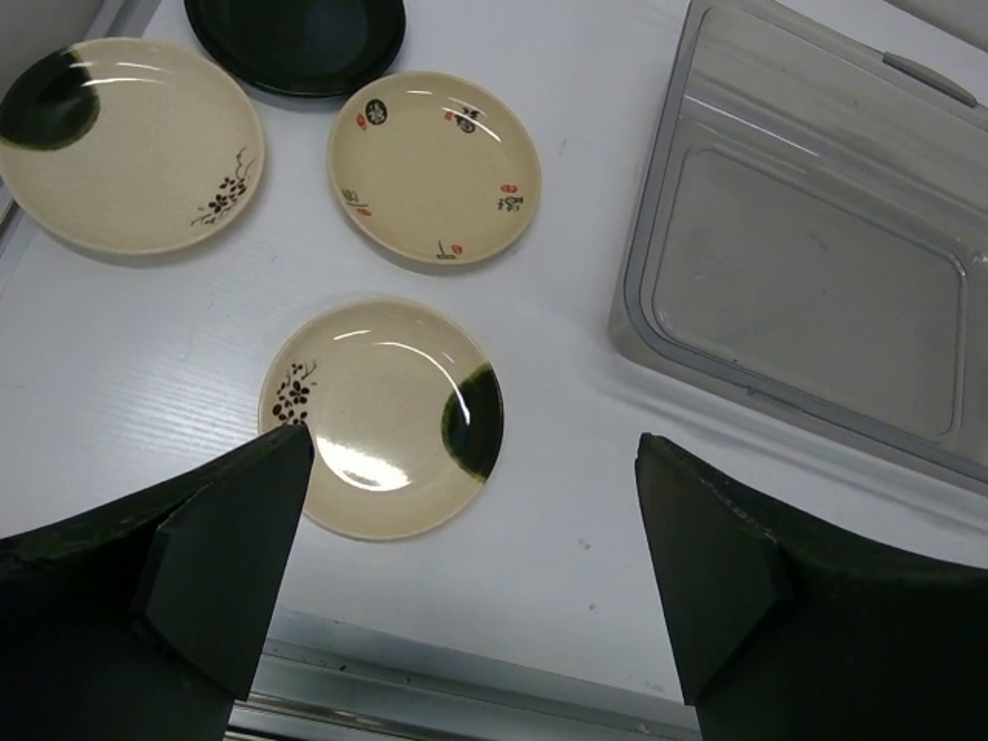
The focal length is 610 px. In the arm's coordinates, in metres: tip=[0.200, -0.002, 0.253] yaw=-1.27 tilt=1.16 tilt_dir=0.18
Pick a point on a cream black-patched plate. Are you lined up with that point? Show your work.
Cream black-patched plate: at (392, 386)
Going straight down, the gripper lands at: (380, 500)
Offset right in the image ~ 0.004 m
Offset up in the image ~ 0.073 m
Image right, in the arm's axes = (cos(yaw), sin(yaw)) = (cos(-1.27), sin(-1.27)) = (0.296, -0.955)
Image up, in the arm's axes = (-sin(yaw), cos(yaw)) = (0.955, 0.296)
Move = offset right * image right + offset up * image up = 0.004 * (0.296, -0.955) + 0.073 * (0.955, 0.296) = (0.071, 0.018) m
Target = tip + move = (0.200, -0.002) + (0.071, 0.018) = (0.271, 0.016) m
Length of the move = sqrt(0.071**2 + 0.018**2) = 0.073 m
Lined up (within 0.02 m)? 0.073 >= 0.02, so no
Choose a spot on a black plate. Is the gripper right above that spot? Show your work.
Black plate: at (289, 47)
Going straight down, the gripper lands at: (380, 500)
Offset right in the image ~ -0.083 m
Offset up in the image ~ 0.313 m
Image right, in the arm's axes = (cos(yaw), sin(yaw)) = (cos(-1.27), sin(-1.27)) = (0.296, -0.955)
Image up, in the arm's axes = (-sin(yaw), cos(yaw)) = (0.955, 0.296)
Move = offset right * image right + offset up * image up = -0.083 * (0.296, -0.955) + 0.313 * (0.955, 0.296) = (0.274, 0.172) m
Target = tip + move = (0.200, -0.002) + (0.274, 0.172) = (0.474, 0.170) m
Length of the move = sqrt(0.274**2 + 0.172**2) = 0.324 m
Lined up (within 0.02 m)? 0.324 >= 0.02, so no
